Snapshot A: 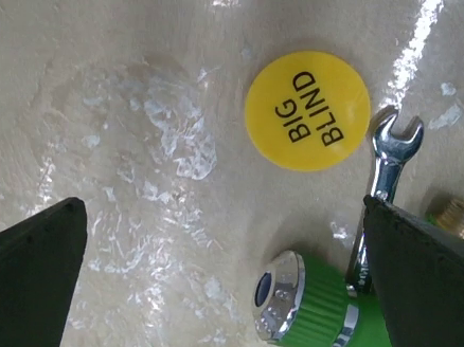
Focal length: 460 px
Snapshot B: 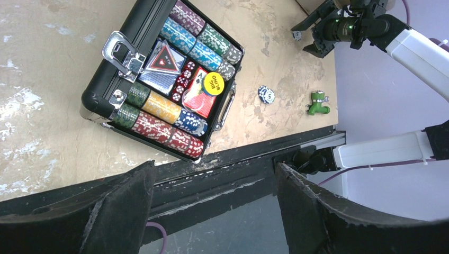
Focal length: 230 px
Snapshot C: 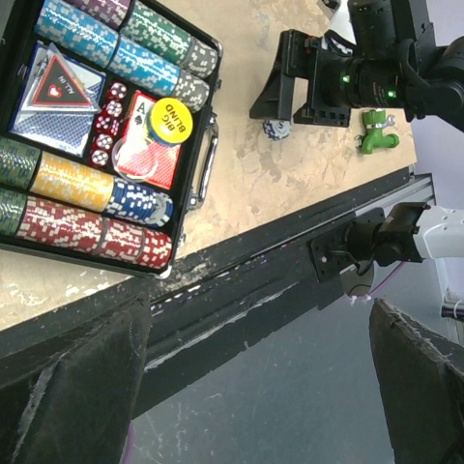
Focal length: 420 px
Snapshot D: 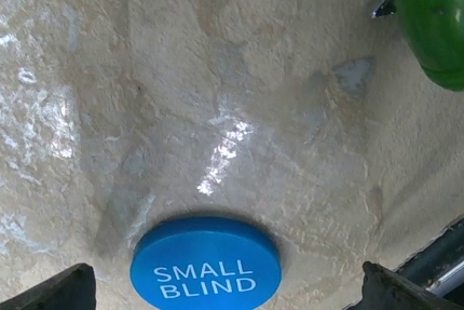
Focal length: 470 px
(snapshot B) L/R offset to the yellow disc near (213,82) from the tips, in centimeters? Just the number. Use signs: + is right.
-2.2

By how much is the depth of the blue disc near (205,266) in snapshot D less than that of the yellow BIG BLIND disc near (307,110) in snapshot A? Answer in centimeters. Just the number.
3.1

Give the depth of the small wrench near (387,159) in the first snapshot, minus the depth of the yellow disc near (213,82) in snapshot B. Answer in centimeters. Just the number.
-30.4

